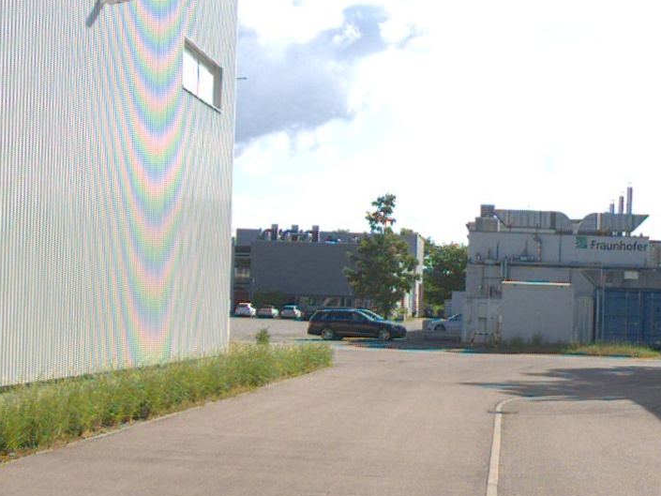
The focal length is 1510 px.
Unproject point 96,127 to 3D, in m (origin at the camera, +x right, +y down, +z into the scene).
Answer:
(-3.79, -1.87, 25.51)

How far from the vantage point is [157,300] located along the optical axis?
30.0m

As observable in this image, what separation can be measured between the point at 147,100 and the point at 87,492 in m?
17.7

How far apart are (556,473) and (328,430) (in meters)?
4.98

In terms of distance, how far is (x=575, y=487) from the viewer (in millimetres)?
13229

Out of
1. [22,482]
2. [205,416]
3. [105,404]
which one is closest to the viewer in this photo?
[22,482]

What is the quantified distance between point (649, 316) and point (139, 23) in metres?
40.5

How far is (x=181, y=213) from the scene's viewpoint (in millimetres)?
32020

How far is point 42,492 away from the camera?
11805mm

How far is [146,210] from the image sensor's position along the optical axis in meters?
29.0

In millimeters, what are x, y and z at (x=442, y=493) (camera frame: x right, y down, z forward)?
(938, 1971, 12660)

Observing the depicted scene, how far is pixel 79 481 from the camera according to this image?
1268 centimetres

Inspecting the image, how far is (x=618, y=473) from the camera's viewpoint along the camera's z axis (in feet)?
46.9

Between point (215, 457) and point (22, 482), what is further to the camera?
point (215, 457)

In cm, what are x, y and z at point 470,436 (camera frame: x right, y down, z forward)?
(177, 229, 1915)

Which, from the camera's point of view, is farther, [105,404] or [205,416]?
[205,416]

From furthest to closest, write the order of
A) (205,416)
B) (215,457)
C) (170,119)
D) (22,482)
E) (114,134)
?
1. (170,119)
2. (114,134)
3. (205,416)
4. (215,457)
5. (22,482)

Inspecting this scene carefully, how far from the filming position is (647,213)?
233 ft

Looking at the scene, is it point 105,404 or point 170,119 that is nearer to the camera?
point 105,404

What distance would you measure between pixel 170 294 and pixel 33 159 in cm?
911

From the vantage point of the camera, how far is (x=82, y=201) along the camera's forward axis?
24797 millimetres

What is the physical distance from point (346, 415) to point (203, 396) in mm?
2041

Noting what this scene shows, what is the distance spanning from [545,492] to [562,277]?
58404 mm
